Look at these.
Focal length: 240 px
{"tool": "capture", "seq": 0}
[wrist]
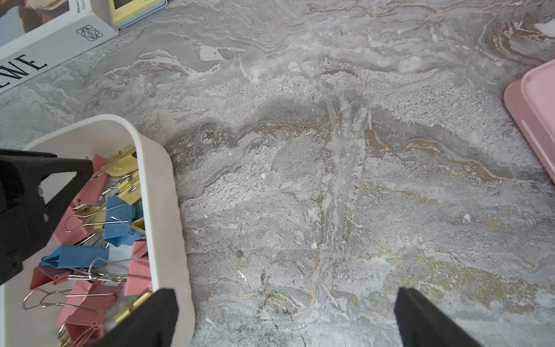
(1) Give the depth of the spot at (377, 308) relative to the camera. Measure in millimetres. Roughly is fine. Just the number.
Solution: 229
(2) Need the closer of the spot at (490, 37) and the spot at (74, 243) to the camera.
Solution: spot at (490, 37)
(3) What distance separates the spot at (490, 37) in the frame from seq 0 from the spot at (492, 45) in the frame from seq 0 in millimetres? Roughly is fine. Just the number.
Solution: 9
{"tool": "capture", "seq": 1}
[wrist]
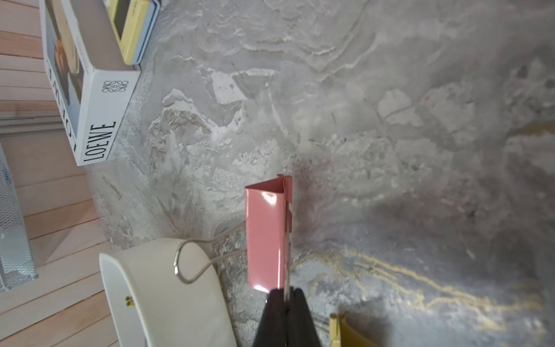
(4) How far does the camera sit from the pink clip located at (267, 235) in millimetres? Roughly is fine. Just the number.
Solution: 114
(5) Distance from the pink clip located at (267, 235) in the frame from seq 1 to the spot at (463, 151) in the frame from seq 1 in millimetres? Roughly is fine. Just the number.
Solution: 84
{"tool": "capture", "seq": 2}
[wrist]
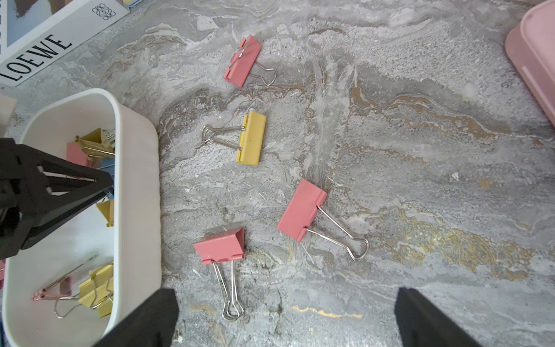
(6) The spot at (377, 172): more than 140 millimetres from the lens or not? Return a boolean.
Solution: True
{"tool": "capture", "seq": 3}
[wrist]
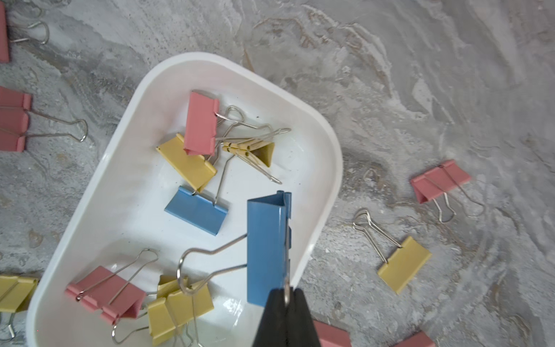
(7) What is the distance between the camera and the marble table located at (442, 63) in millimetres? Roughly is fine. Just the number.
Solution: 250
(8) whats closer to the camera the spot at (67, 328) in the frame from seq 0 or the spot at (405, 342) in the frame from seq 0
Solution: spot at (405, 342) in the frame from seq 0
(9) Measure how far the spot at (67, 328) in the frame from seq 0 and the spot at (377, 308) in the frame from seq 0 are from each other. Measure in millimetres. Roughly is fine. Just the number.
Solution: 290
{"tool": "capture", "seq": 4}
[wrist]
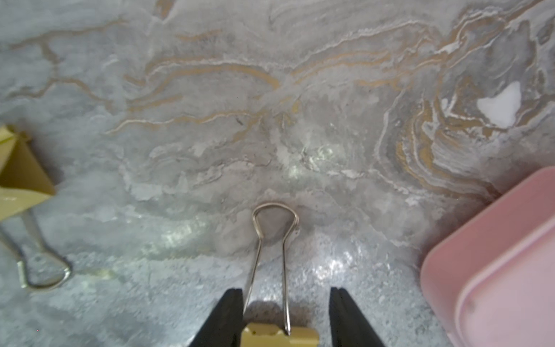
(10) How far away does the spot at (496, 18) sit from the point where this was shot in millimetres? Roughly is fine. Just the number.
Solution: 99
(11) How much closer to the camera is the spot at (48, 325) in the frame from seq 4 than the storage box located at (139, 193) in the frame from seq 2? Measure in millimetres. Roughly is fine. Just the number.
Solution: 150
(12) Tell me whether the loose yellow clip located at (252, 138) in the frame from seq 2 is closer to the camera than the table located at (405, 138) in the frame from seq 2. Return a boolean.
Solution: False
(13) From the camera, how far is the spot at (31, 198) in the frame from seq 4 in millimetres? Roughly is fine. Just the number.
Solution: 94
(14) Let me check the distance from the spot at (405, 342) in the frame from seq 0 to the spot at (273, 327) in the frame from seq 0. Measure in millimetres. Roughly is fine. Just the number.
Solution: 184
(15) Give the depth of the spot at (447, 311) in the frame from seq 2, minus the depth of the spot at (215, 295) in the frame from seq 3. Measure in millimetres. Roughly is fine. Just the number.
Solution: -48
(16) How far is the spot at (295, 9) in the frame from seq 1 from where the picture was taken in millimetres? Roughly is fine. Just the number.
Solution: 111
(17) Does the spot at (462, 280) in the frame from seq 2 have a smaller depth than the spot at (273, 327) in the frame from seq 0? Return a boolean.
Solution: True
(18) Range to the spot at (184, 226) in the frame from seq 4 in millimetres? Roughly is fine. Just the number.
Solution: 109
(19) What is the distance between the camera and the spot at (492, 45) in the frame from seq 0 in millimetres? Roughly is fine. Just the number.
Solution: 235
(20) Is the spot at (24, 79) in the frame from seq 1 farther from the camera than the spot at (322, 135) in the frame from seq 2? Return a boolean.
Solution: True
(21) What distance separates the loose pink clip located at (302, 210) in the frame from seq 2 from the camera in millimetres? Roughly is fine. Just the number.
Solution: 231
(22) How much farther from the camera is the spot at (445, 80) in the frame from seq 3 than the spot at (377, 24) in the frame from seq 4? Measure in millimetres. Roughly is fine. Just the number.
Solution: 154
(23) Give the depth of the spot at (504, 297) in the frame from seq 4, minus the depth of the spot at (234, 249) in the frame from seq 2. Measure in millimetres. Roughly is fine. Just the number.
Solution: -158
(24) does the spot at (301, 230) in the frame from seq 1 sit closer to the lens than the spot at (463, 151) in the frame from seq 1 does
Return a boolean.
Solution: False
